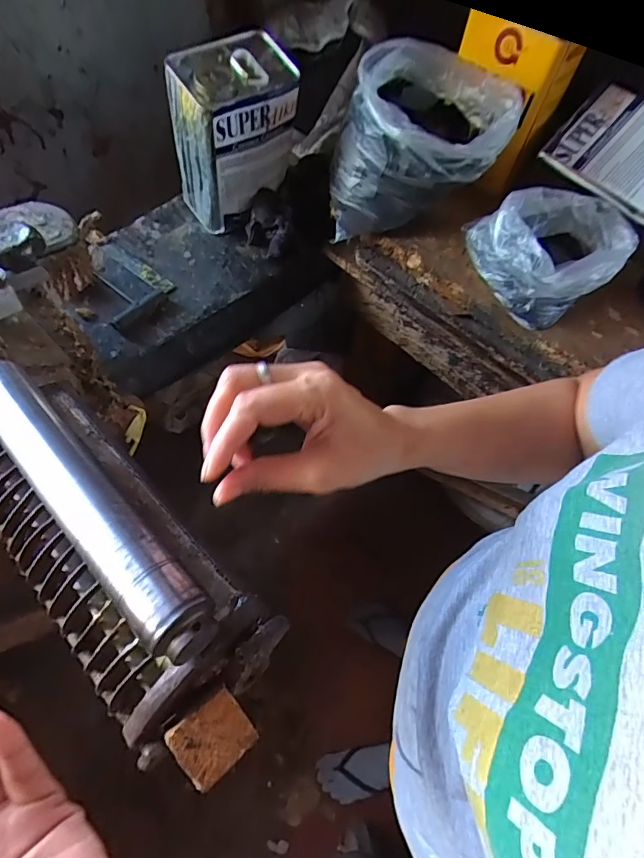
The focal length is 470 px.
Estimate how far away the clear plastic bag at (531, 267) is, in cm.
66.8
